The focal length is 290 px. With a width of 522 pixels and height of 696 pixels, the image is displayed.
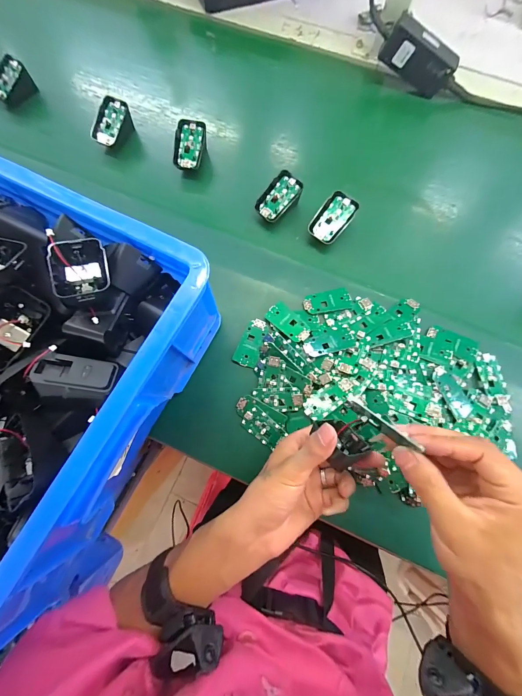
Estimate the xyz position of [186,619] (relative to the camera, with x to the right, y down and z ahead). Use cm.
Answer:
(-6.7, 24.4, 26.3)

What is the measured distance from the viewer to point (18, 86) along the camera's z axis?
485 millimetres

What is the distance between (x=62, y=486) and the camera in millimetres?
221

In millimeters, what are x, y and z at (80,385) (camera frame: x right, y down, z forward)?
(-153, 31, 246)

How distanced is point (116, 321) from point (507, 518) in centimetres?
33.2

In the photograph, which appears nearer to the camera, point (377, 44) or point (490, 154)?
point (377, 44)

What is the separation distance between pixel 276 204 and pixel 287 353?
0.722ft

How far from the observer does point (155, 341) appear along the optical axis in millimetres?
246

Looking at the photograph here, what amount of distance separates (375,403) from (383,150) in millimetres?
566

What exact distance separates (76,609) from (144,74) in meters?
0.77

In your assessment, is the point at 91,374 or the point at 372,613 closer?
the point at 91,374

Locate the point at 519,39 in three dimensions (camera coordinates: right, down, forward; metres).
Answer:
(0.461, -0.549, 0.521)

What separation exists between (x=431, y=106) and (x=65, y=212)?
0.64 metres

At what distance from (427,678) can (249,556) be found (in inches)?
6.11

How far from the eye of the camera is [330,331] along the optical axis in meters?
0.38

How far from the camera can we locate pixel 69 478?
0.22 m

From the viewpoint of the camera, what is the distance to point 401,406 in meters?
0.34

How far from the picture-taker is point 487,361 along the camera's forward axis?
0.38 m

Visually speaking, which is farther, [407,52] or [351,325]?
[407,52]

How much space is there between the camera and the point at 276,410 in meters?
0.36

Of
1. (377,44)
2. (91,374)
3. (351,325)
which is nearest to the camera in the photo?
(91,374)

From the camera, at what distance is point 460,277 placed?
67.3cm

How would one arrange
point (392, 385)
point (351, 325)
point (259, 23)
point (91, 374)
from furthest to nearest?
point (259, 23) → point (351, 325) → point (392, 385) → point (91, 374)
